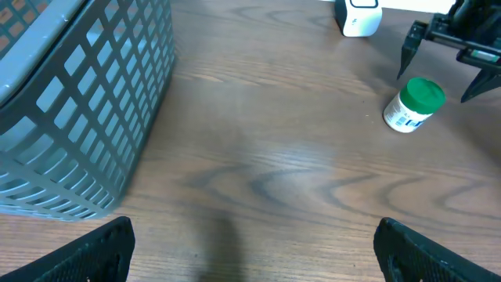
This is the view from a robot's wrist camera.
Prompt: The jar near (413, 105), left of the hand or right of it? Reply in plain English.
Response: Relative to my fingers, the jar near (413, 105) is on my right.

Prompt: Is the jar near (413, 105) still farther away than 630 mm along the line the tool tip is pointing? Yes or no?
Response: No

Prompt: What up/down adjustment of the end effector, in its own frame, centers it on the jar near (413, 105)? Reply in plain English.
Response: The up/down move of the end effector in its own frame that lines it up with the jar near (413, 105) is 61 mm down.

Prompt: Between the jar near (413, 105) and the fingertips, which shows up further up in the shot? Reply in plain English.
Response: In the shot, the jar near (413, 105) appears further up.

